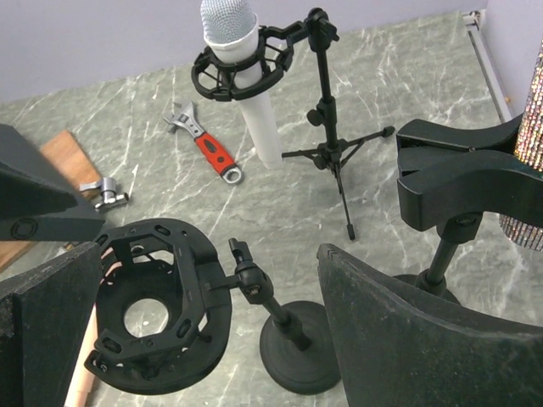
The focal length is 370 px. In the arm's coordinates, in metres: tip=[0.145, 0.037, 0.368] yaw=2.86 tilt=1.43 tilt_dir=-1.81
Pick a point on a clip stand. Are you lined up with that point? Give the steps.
Clip stand: pixel (298, 355)
Spot straight below the gripper: (312, 364)
Offset right in the picture ≈ -0.016 m
Offset up in the picture ≈ 0.011 m
Picture right, in the arm's axes = (cos(yaw), sin(yaw)) = (cos(2.86), sin(2.86)) = (-0.961, 0.278)
Picture up, in the arm's axes = (-sin(yaw), cos(yaw)) = (-0.278, -0.961)
Move = offset right * picture right + offset up * picture up = -0.016 * (-0.961, 0.278) + 0.011 * (-0.278, -0.961) = (0.012, -0.015) m
New position = tip + move = (0.145, 0.037) + (0.012, -0.015) = (0.157, 0.022) m
Length of the move = sqrt(0.012^2 + (-0.015)^2) = 0.019 m
Lined up (within 0.02 m)? 0.019 < 0.02, so yes
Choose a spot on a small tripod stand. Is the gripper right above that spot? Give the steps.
Small tripod stand: pixel (326, 156)
Spot straight below the gripper: (312, 364)
Offset right in the picture ≈ 0.057 m
Offset up in the picture ≈ 0.262 m
Picture right, in the arm's axes = (cos(yaw), sin(yaw)) = (cos(2.86), sin(2.86)) = (-0.961, 0.278)
Picture up, in the arm's axes = (-sin(yaw), cos(yaw)) = (-0.278, -0.961)
Move = offset right * picture right + offset up * picture up = 0.057 * (-0.961, 0.278) + 0.262 * (-0.278, -0.961) = (-0.128, -0.236) m
New position = tip + move = (0.145, 0.037) + (-0.128, -0.236) = (0.017, -0.199) m
Length of the move = sqrt((-0.128)^2 + (-0.236)^2) = 0.268 m
Lined up (within 0.02 m)? 0.268 >= 0.02, so no
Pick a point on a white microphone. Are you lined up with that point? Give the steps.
White microphone: pixel (231, 25)
Spot straight below the gripper: (312, 364)
Offset right in the picture ≈ -0.001 m
Offset up in the picture ≈ 0.223 m
Picture right, in the arm's axes = (cos(yaw), sin(yaw)) = (cos(2.86), sin(2.86)) = (-0.961, 0.278)
Picture up, in the arm's axes = (-sin(yaw), cos(yaw)) = (-0.278, -0.961)
Move = offset right * picture right + offset up * picture up = -0.001 * (-0.961, 0.278) + 0.223 * (-0.278, -0.961) = (-0.061, -0.215) m
New position = tip + move = (0.145, 0.037) + (-0.061, -0.215) = (0.084, -0.178) m
Length of the move = sqrt((-0.061)^2 + (-0.215)^2) = 0.223 m
Lined up (within 0.02 m)? 0.223 >= 0.02, so no
